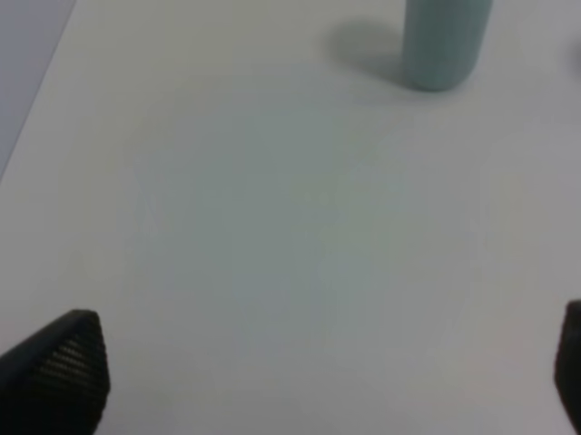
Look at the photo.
Input: Please report the distance between the lens and the spot at x=175, y=130.
A: 709 mm
B: 468 mm
Output: B
Input: The spot at x=175, y=130 is how far from the spot at x=102, y=292?
A: 482 mm
B: 159 mm
C: 277 mm
Output: B
Input: For this image, determine the depth of the spot at x=159, y=399.
A: 322 mm
B: 176 mm
Output: A
Input: Tell me the distance from the camera to the spot at x=454, y=148.
A: 216 mm
B: 426 mm
Output: B
